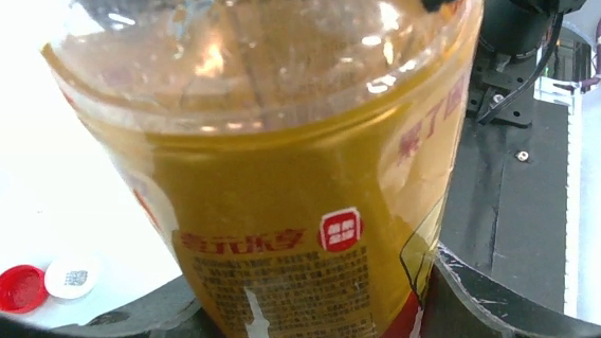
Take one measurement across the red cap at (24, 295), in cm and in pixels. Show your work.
Real span ≈ 3.2 cm
Edge pixels: (24, 265), (24, 313)
Span in the image = 313 − 265 = 48 px
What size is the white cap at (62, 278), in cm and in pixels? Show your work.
Real span ≈ 3.5 cm
Edge pixels: (44, 278), (96, 278)
Span in the image = 96 − 44 = 52 px
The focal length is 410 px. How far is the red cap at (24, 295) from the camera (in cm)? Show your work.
Depth = focal length × real span ÷ span in the image = 410 × 3.2 ÷ 48 = 27.3 cm
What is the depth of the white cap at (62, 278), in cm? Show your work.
Depth = focal length × real span ÷ span in the image = 410 × 3.5 ÷ 52 = 27.6 cm
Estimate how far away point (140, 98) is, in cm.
5.2
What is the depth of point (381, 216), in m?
0.072
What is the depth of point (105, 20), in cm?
5.2
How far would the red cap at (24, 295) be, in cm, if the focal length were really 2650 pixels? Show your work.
Depth = focal length × real span ÷ span in the image = 2650 × 3.2 ÷ 48 = 176.7 cm
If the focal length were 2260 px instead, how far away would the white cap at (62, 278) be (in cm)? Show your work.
Depth = focal length × real span ÷ span in the image = 2260 × 3.5 ÷ 52 = 152.1 cm
